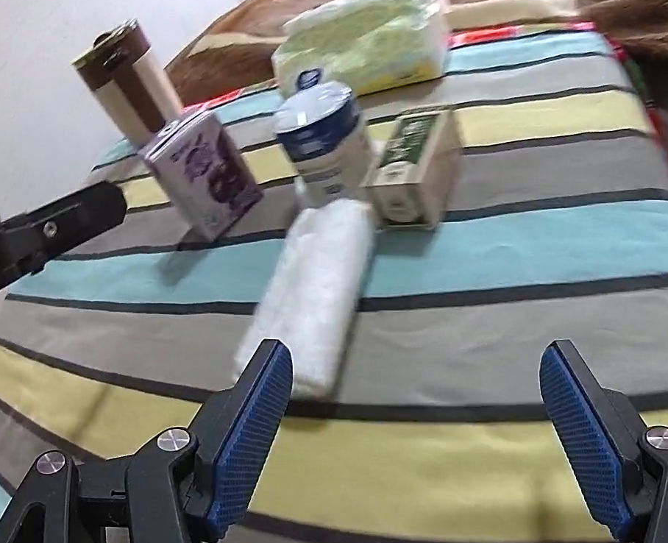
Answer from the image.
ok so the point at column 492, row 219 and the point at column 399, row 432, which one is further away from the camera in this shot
The point at column 492, row 219
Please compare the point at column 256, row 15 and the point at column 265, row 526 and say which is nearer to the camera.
The point at column 265, row 526
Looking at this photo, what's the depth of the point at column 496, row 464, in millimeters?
Roughly 138 millimeters
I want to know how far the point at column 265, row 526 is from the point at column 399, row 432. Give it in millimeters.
Roughly 66 millimeters
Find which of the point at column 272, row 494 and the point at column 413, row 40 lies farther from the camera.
The point at column 413, row 40
